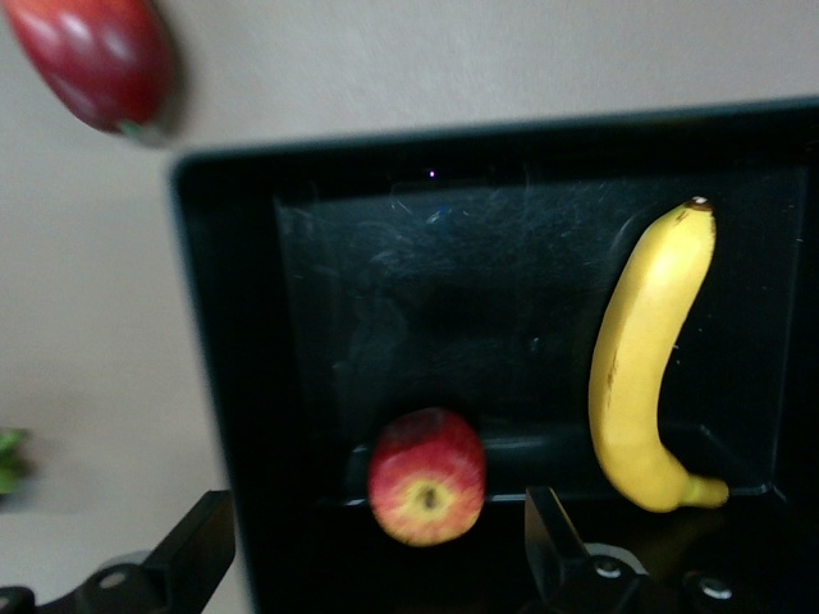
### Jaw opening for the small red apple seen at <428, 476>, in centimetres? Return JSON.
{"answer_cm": 6.5}

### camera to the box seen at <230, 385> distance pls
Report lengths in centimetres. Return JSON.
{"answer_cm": 23.3}

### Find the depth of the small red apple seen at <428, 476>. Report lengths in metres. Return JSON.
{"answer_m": 0.262}

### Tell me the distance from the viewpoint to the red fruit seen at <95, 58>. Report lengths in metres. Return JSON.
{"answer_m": 0.229}

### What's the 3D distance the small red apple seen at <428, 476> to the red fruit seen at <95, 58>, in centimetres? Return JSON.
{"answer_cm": 26.0}

